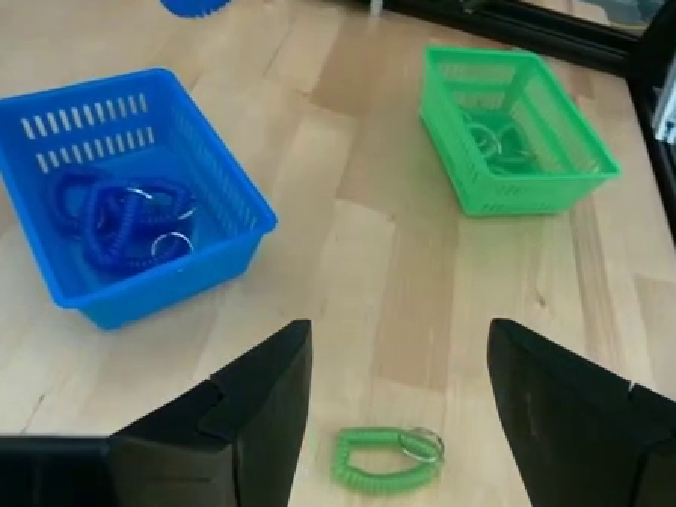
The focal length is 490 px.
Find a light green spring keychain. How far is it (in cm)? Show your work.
Position in the image: (417, 441)
Opposite edges: (334, 460), (442, 460)
Span in the image = 442 - 334 = 108 px
Real span ≈ 6.1 cm
Depth = focal length * real span / span in the image = 490 * 6.1 / 108 = 27.7 cm
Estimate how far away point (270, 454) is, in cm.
7.7
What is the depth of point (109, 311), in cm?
25.5
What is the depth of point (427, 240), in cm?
36.8
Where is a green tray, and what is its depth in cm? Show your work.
Position in the image: (521, 148)
Opposite edges: (447, 47), (556, 211)
Span in the image = sqrt((556 - 447)^2 + (211 - 47)^2) = 197 px
Real span ≈ 16.9 cm
Depth = focal length * real span / span in the image = 490 * 16.9 / 197 = 42.0 cm
